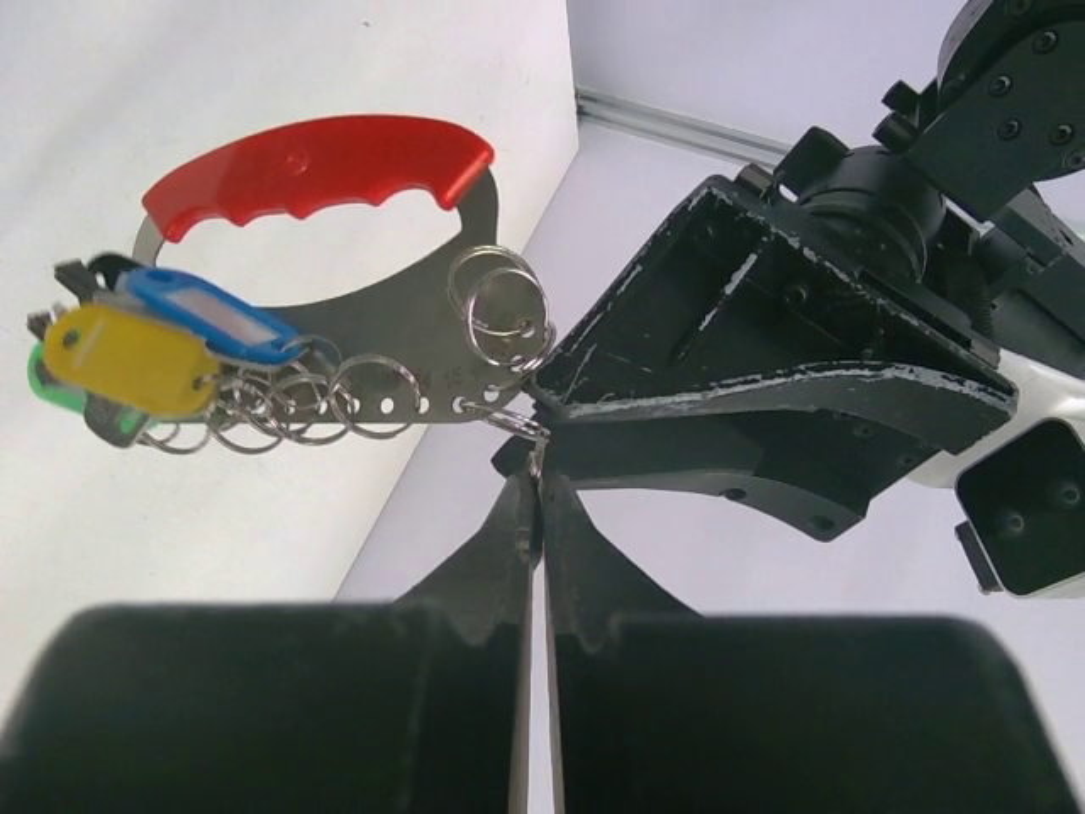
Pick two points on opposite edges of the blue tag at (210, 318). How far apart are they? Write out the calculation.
Real size ≈ 1.2 cm
Edges: (201, 336), (224, 293)
Size in pixels = √((224 − 201)² + (336 − 293)²) = 49 px
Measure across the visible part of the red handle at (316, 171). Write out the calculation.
Real size ≈ 2.0 cm
Edges: (311, 121), (321, 207)
Size in pixels = √((321 − 311)² + (207 − 121)²) = 87 px
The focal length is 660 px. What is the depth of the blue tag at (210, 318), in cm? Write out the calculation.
Distance from the camera = focal length × real size ÷ size in pixels = 660 × 1.2 ÷ 49 = 16.2 cm
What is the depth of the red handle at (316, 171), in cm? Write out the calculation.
Distance from the camera = focal length × real size ÷ size in pixels = 660 × 2.0 ÷ 87 = 15.2 cm
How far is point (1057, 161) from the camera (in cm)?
19.4
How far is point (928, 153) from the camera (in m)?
0.21
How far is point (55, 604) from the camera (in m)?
0.40
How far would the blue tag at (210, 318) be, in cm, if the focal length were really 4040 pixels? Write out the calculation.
Distance from the camera = focal length × real size ÷ size in pixels = 4040 × 1.2 ÷ 49 = 98.9 cm
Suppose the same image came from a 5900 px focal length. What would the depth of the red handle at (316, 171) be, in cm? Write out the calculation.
Distance from the camera = focal length × real size ÷ size in pixels = 5900 × 2.0 ÷ 87 = 135.6 cm
